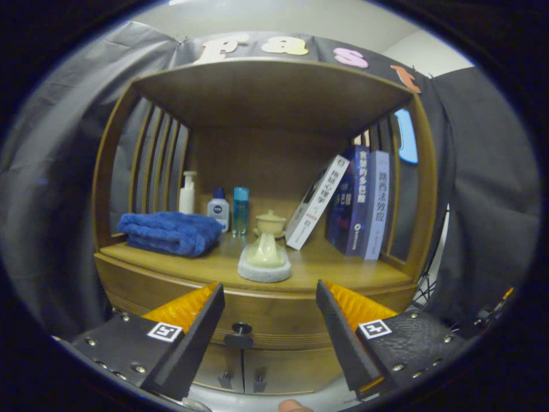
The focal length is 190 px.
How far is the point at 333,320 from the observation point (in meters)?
0.090

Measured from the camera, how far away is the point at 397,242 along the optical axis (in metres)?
0.301

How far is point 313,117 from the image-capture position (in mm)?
427

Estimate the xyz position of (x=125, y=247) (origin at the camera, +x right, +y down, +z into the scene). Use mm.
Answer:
(-274, 83, 254)

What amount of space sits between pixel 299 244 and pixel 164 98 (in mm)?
501

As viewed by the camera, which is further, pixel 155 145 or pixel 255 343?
pixel 155 145

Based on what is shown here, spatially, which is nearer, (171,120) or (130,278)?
(130,278)

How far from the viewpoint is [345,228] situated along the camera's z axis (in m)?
0.378

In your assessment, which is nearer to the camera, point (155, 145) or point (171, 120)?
point (155, 145)

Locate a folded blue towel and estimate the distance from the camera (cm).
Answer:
(170,232), 26.1 cm

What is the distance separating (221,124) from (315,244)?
0.481 metres

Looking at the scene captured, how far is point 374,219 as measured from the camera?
326 millimetres

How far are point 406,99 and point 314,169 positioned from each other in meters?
0.367

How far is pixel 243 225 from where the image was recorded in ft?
1.578

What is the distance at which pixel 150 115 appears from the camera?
301mm

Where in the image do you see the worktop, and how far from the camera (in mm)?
(325, 269), 280 mm

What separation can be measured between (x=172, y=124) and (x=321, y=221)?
0.543 metres

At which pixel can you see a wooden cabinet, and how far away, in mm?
(267, 320), 198 mm

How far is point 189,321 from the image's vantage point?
0.077 m

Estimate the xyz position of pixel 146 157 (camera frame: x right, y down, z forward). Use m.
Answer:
(-0.285, -0.128, 0.336)

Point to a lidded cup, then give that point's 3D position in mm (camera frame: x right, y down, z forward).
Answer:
(270, 223), at (-9, 48, 444)

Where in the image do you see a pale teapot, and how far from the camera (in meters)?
[266, 252], 0.237 meters
